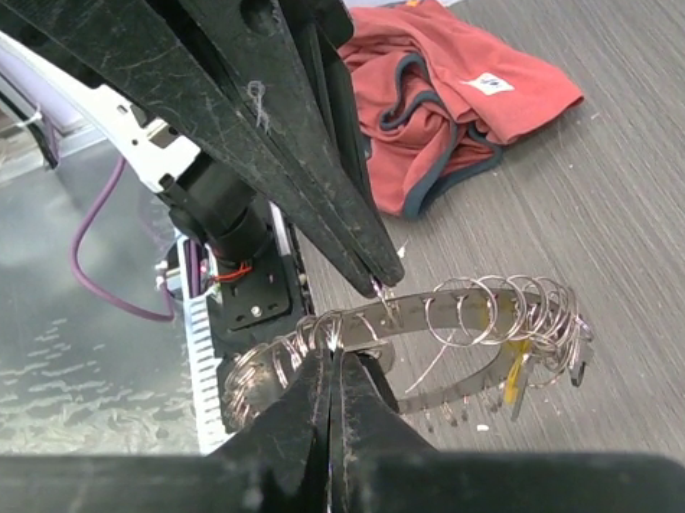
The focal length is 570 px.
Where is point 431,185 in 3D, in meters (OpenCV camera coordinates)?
(0.092, -0.073, 0.590)

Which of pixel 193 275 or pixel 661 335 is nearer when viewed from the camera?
pixel 661 335

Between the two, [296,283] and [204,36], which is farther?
[296,283]

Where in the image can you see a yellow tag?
[516, 369]

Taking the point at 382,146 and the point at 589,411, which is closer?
the point at 589,411

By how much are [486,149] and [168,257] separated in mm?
366

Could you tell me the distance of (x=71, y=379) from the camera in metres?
0.59

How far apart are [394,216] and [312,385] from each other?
1.602 ft

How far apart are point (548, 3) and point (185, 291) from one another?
0.54 m

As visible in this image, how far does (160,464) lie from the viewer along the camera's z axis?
34 millimetres

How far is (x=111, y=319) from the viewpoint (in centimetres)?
62.1

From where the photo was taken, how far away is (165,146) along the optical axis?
1.565 ft

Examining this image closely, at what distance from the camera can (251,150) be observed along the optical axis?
143 millimetres

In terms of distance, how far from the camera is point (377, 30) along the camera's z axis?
2.031 feet

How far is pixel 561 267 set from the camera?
1.695 ft

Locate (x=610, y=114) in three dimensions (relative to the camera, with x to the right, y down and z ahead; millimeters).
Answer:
(273, -144, 584)

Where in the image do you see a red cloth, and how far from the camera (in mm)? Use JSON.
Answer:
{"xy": [452, 97], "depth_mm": 561}

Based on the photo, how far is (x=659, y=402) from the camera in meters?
0.44

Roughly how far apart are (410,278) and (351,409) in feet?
1.50
